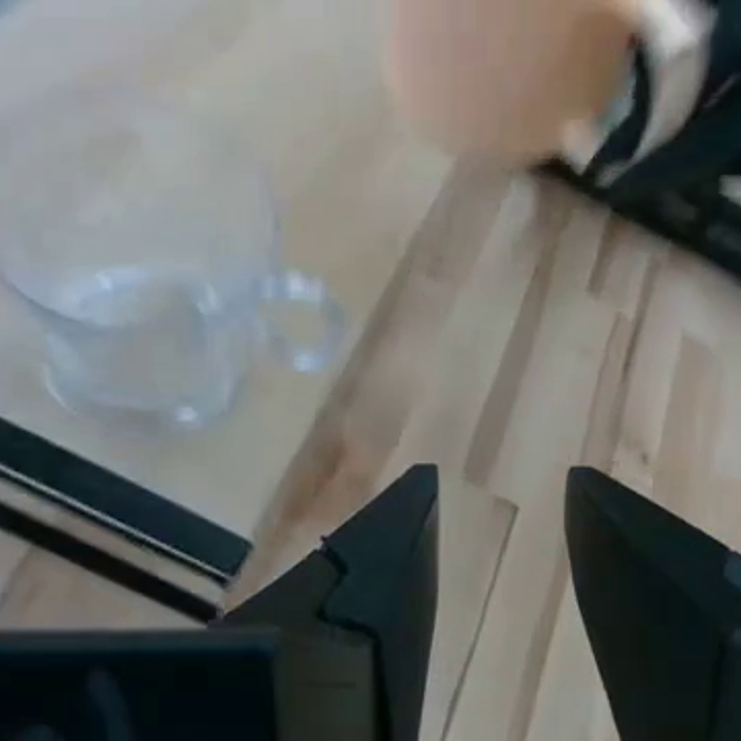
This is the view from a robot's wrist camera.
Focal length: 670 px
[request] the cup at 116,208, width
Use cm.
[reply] 10.5 cm
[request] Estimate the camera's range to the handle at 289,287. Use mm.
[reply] 272 mm
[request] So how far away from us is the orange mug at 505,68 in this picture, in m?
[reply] 0.191 m
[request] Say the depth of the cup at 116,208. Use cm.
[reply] 26.0 cm
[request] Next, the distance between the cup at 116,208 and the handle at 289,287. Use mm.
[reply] 73 mm
